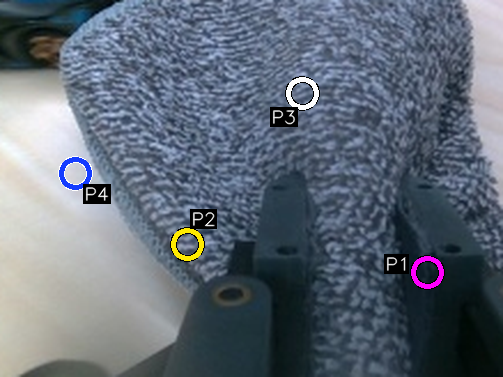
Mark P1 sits 6.9 cm from the camera.
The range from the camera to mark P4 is 17.7 cm.
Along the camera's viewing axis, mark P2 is 9.0 cm out.
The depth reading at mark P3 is 10.0 cm.
